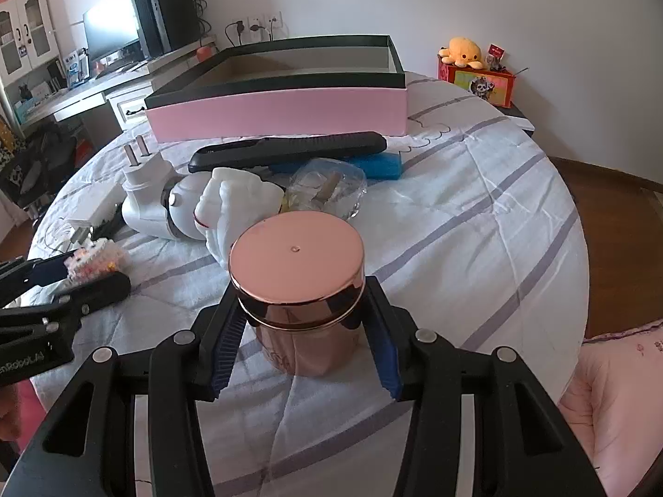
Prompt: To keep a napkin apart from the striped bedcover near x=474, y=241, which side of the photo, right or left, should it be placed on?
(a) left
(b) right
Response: (a)

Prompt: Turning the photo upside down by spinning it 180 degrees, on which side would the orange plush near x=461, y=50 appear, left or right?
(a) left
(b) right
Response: (a)

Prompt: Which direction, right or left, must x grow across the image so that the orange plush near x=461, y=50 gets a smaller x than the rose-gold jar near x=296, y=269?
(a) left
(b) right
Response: (a)

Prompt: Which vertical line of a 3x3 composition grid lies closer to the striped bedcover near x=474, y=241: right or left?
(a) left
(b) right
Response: (b)

